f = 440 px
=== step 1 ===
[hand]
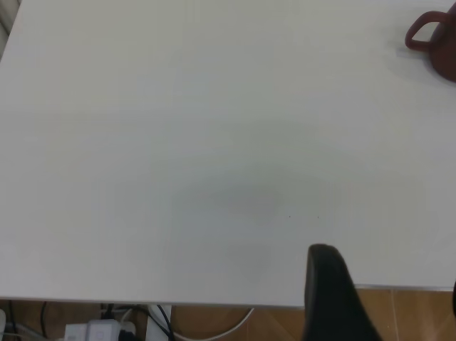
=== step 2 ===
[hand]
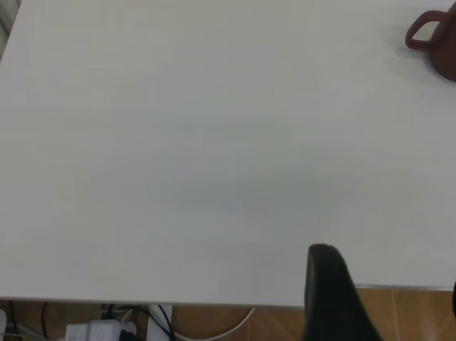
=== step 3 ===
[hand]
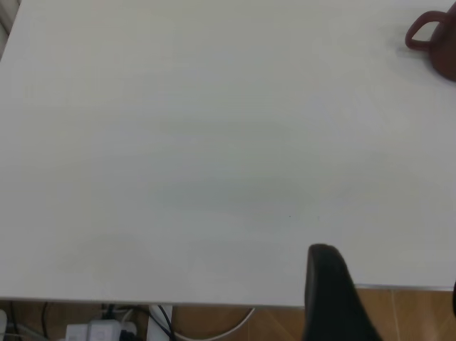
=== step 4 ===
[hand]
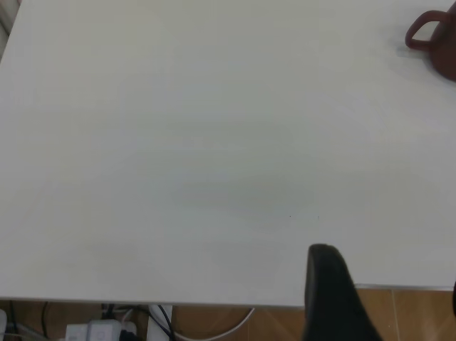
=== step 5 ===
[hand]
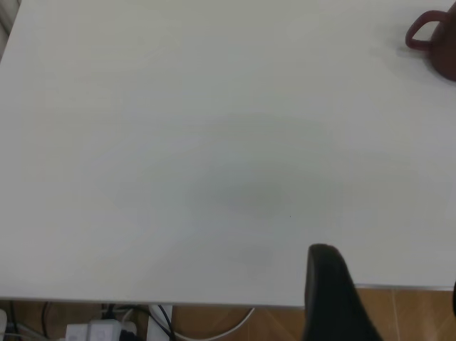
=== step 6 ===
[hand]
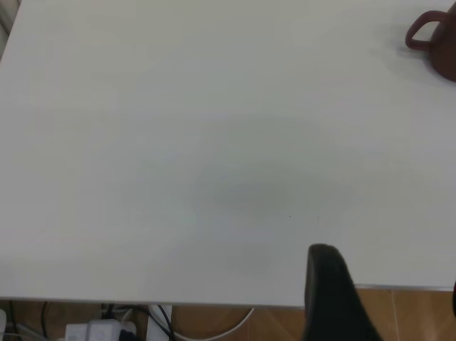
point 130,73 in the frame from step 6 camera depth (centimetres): 56.2
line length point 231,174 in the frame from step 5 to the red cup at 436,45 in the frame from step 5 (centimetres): 30.7
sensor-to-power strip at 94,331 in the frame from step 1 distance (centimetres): 125.6
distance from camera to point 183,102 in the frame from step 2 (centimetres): 54.4
